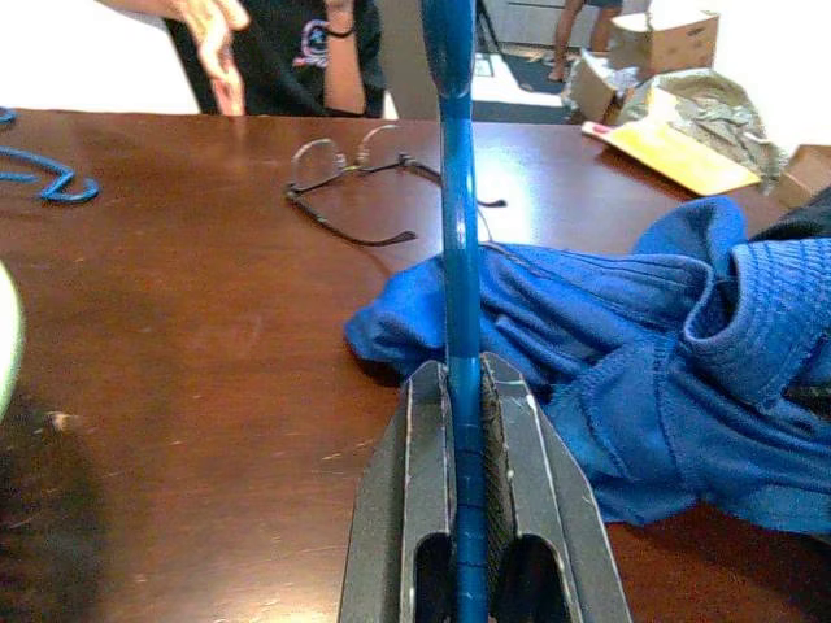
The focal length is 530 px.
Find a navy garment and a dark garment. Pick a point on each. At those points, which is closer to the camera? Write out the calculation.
Navy garment: at (658, 356), depth ≈ 21.8 cm
Dark garment: at (281, 59), depth ≈ 90.4 cm
Compare the depths: 21.8 < 90.4
Closer to the camera: navy garment
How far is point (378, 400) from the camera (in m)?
0.302
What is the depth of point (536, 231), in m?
0.456
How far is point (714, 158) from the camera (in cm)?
57.3
